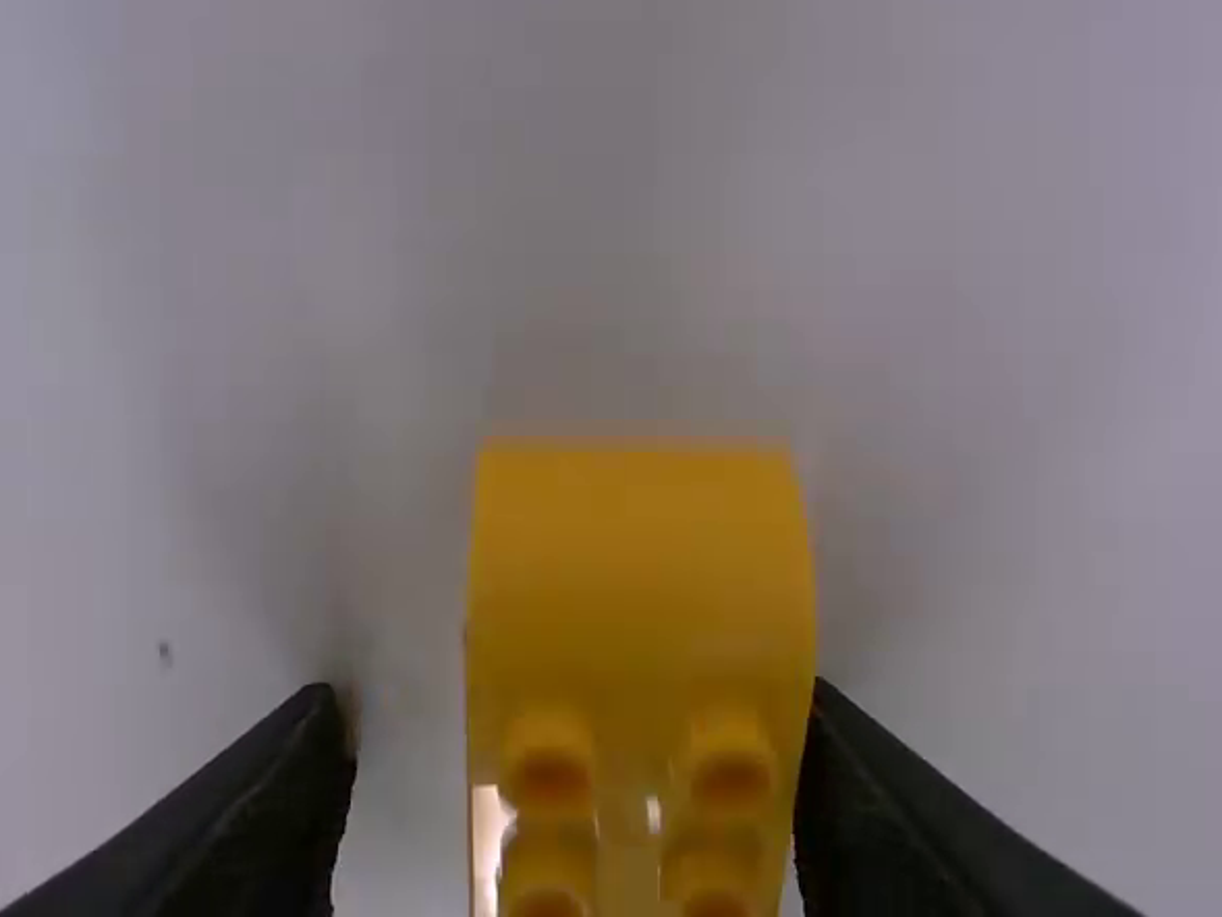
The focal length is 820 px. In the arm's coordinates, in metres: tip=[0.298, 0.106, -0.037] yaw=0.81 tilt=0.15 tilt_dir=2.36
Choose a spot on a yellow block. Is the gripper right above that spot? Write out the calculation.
Yellow block: at (642, 567)
Spot straight below the gripper: (566, 727)
Gap right in the image ≈ 0.008 m
Gap up in the image ≈ 0.028 m
Image right, in the arm's axes = (cos(yaw), sin(yaw)) = (cos(0.81), sin(0.81)) = (0.689, 0.724)
Image up, in the arm's axes = (-sin(yaw), cos(yaw)) = (-0.724, 0.689)
Move = gap right × image right + gap up × image up = 0.008 × (0.689, 0.724) + 0.028 × (-0.724, 0.689) = (-0.015, 0.025) m
New position = tip + move = (0.298, 0.106) + (-0.015, 0.025) = (0.283, 0.131) m
Length of the move = √((-0.015)² + 0.025²) = 0.029 m
Lined up (within 0.02 m)? 0.029 ≥ 0.02, so no
